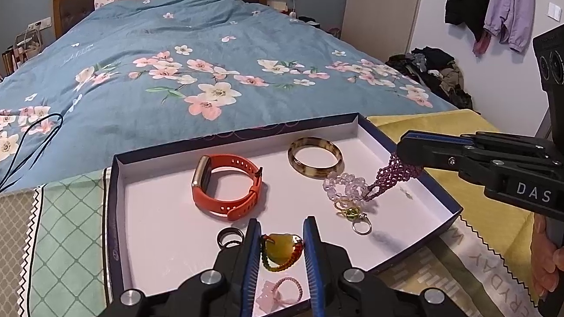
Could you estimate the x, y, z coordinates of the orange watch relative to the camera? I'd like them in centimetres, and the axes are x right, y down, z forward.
(-3.7, 4.3, 21.6)
